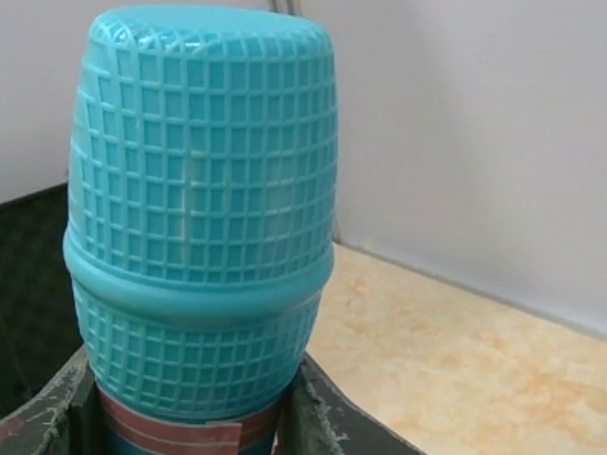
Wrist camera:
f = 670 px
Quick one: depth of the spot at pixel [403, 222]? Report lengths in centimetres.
The z-distance from the camera to the spot at pixel [403, 222] is 89.3 centimetres.

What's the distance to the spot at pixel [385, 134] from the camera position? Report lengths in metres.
In this image, the depth of the spot at pixel [385, 134] is roughly 0.862 metres.

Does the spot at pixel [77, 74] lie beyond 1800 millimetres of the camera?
No.

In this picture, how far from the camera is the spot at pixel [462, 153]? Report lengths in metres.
The camera sees the spot at pixel [462, 153] at a depth of 0.773 metres.

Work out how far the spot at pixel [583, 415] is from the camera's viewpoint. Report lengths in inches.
The range from the camera to the spot at pixel [583, 415] is 22.7 inches.

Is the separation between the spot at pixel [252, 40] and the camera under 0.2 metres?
Yes.

